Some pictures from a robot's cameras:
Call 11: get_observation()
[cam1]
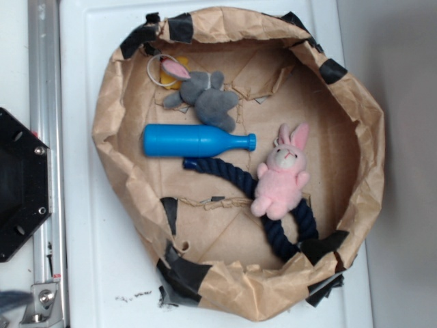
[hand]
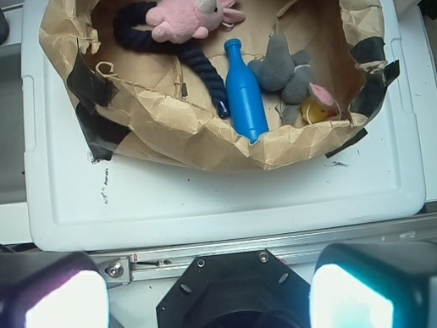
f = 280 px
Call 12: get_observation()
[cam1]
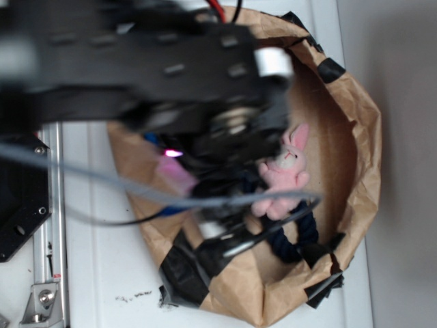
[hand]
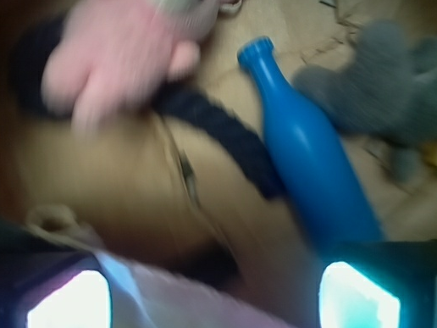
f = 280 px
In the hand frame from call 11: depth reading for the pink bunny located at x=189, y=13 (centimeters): 25.6
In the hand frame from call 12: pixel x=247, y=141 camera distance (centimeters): 14.1
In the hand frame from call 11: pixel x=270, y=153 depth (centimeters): 19.4
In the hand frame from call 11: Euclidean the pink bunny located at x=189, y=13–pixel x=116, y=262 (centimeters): 25.2
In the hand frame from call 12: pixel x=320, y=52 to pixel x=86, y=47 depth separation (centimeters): 3.5
